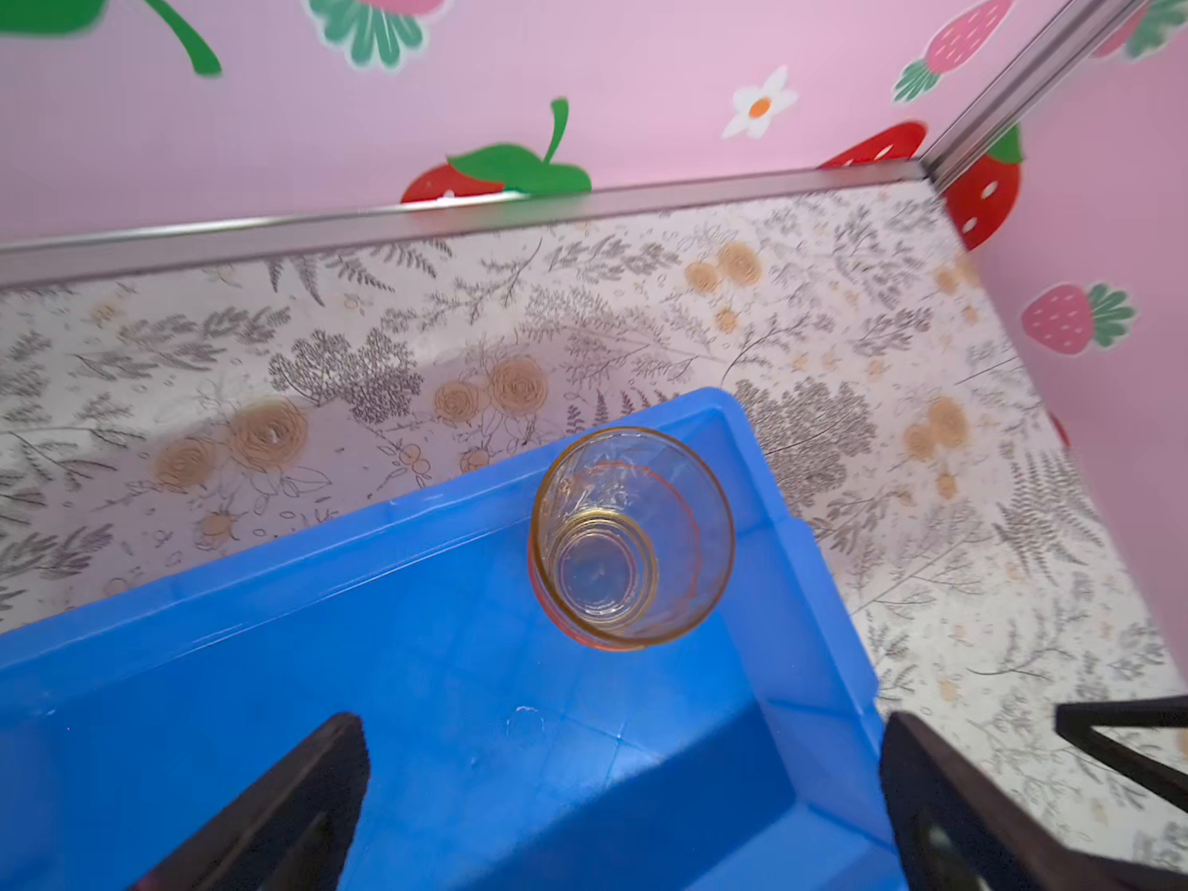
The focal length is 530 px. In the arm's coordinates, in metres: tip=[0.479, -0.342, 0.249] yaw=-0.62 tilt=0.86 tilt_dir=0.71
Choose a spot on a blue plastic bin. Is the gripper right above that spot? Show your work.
Blue plastic bin: pixel (683, 763)
Spot straight below the gripper: (511, 686)
Gap right in the image: about 0.103 m
Gap up in the image: about -0.041 m
Image right, in the arm's axes = (cos(yaw), sin(yaw)) = (cos(-0.62), sin(-0.62)) = (0.814, -0.581)
Image up, in the arm's axes = (-sin(yaw), cos(yaw)) = (0.581, 0.814)
Move = gap right * image right + gap up * image up = 0.103 * (0.814, -0.581) + (-0.041) * (0.581, 0.814) = (0.060, -0.093) m
New position = tip + move = (0.479, -0.342) + (0.060, -0.093) = (0.539, -0.435) m
Distance to move = sqrt(0.060^2 + (-0.093)^2) = 0.111 m
Lined up (within 0.02 m)? 0.111 >= 0.02, so no
